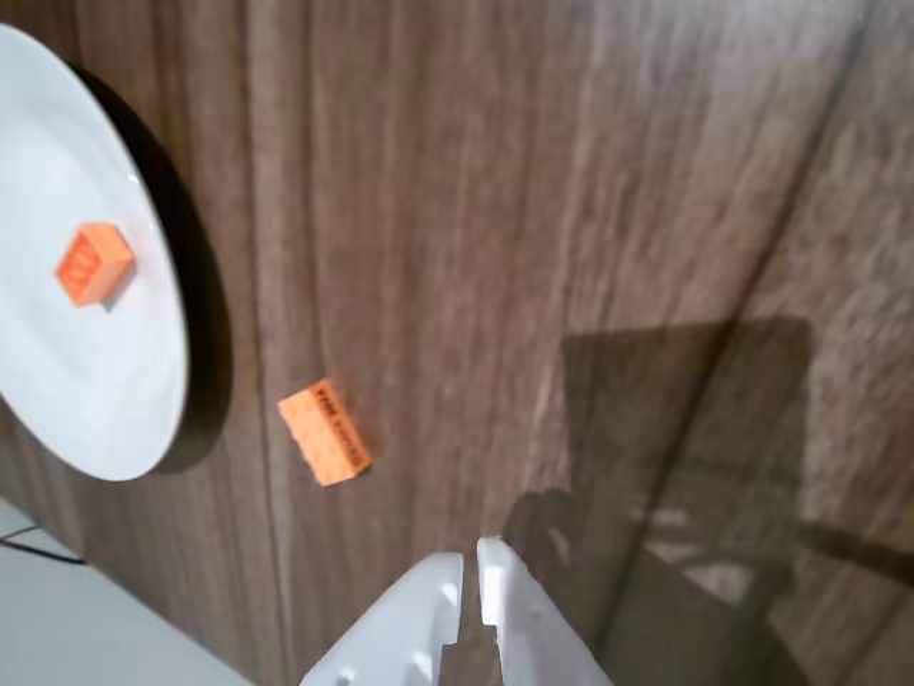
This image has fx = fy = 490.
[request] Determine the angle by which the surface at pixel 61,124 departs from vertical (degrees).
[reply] about 72 degrees
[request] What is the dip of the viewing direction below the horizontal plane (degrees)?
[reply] about 58 degrees
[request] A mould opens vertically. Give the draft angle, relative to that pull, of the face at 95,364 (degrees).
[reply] about 83 degrees
